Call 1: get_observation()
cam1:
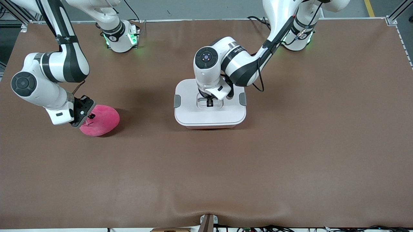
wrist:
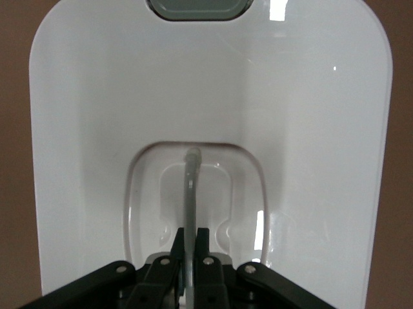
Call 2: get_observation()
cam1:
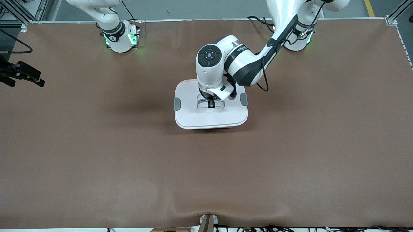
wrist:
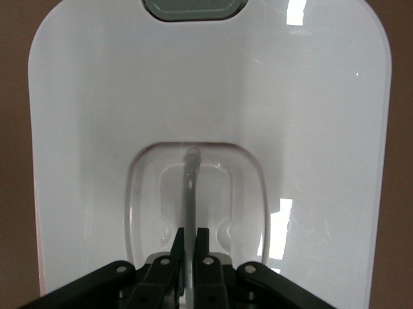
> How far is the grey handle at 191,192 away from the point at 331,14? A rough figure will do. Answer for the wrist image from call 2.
The grey handle at 191,192 and the point at 331,14 are 14 cm apart.
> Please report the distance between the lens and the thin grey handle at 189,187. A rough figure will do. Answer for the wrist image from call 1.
The thin grey handle at 189,187 is at a depth of 16 cm.
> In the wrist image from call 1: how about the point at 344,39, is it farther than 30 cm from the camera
no
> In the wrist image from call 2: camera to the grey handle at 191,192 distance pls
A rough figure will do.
The range from the camera to the grey handle at 191,192 is 17 cm.
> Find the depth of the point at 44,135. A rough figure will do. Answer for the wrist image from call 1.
Seen from the camera, the point at 44,135 lies at a depth of 17 cm.
